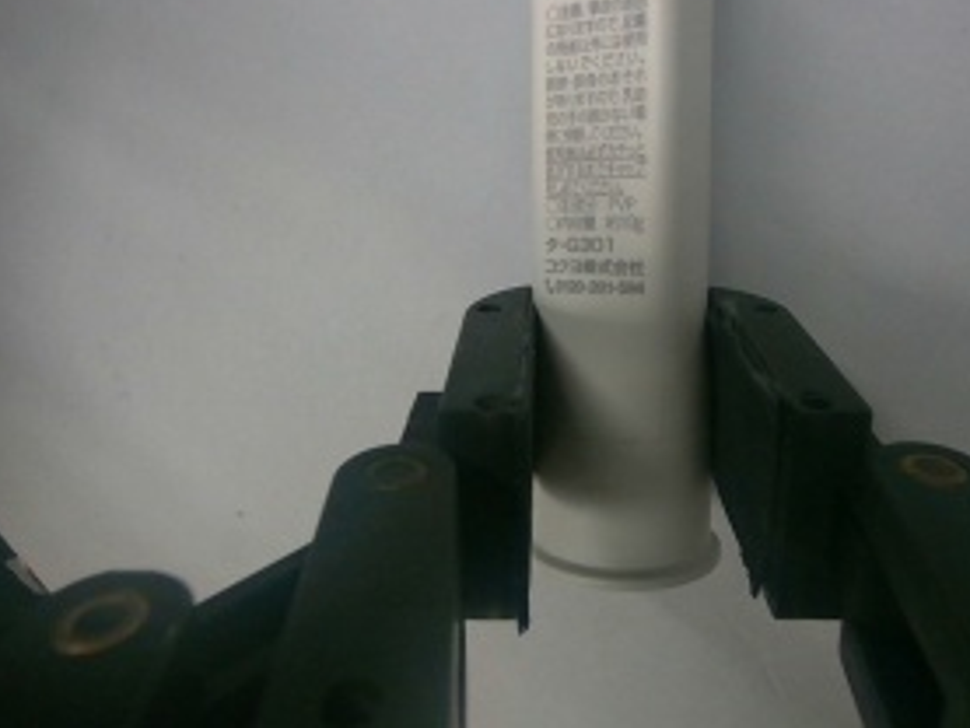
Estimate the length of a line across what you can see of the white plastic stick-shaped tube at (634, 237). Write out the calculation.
Actual size ≈ 2.0 cm
Edges: (537, 238), (705, 237)
Apparent size = √((705 − 537)² + (238 − 237)²) = 168 px
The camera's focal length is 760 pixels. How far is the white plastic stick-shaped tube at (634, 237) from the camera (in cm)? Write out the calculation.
Distance = focal length × actual size / apparent size = 760 × 2.0 / 168 = 9.0 cm
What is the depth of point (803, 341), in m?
0.08
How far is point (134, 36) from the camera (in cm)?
18.8
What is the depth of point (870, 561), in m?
0.07
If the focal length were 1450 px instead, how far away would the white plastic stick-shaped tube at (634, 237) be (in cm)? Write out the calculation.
Distance = focal length × actual size / apparent size = 1450 × 2.0 / 168 = 17.3 cm
